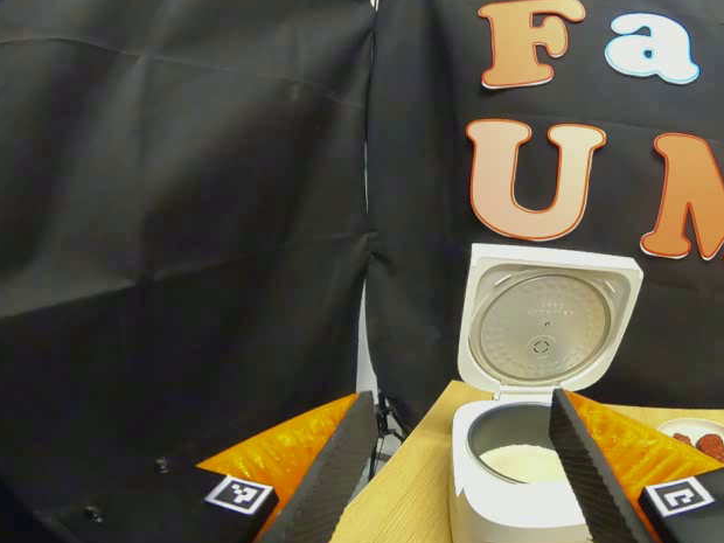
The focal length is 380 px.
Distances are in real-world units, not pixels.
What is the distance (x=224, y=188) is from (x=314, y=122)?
0.298m

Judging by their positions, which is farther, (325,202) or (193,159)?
(325,202)

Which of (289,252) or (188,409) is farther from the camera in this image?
(289,252)

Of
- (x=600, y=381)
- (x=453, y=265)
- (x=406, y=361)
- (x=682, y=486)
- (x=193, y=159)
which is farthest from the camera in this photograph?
(x=406, y=361)

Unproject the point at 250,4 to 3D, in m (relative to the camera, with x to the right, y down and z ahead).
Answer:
(-0.270, -0.565, 0.529)

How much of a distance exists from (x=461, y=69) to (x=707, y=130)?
2.071 ft

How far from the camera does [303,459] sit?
0.103m

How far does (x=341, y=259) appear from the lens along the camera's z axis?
94.9 centimetres

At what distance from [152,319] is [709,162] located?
109.4cm

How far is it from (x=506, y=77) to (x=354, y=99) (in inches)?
15.42

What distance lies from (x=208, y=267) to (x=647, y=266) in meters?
0.860

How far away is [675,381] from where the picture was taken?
0.606 meters

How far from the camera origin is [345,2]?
0.750 m

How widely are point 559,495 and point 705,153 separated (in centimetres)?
77.8

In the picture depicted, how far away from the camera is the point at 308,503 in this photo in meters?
0.082

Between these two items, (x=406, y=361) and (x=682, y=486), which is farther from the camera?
(x=406, y=361)

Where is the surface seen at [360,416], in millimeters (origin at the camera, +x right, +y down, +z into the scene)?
(-4, 66, 141)

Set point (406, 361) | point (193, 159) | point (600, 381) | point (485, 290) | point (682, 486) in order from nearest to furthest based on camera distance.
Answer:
point (682, 486), point (485, 290), point (193, 159), point (600, 381), point (406, 361)

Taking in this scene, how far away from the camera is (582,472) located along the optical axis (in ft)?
0.290

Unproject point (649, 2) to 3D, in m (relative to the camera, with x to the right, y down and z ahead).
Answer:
(0.631, -0.754, 0.464)

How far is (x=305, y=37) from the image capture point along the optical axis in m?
0.682

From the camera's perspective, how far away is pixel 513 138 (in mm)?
752

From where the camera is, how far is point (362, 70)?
34.88 inches
